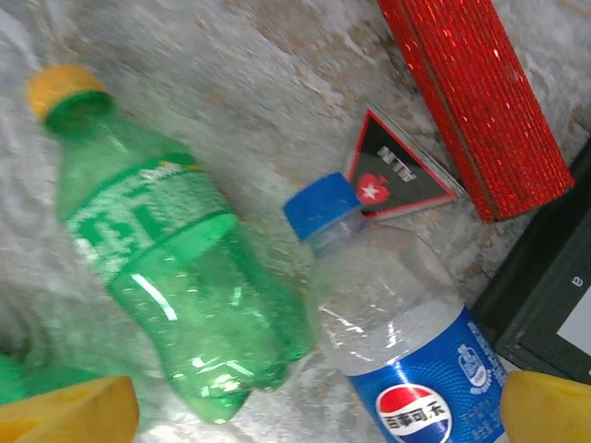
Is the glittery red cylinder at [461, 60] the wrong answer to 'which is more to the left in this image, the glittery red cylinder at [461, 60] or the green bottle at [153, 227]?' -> yes
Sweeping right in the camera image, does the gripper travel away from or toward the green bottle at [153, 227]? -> away from
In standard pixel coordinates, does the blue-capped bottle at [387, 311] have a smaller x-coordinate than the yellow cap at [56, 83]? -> no
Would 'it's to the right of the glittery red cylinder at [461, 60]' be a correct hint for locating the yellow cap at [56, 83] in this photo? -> no
